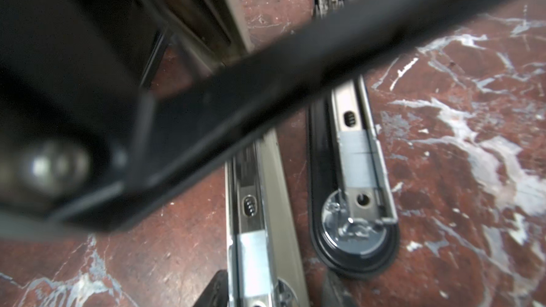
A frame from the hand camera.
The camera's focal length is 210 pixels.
The pale grey block at (356, 158) — how much sideways and how much up or down to line up? Answer: 0.037 metres right, 0.048 metres up
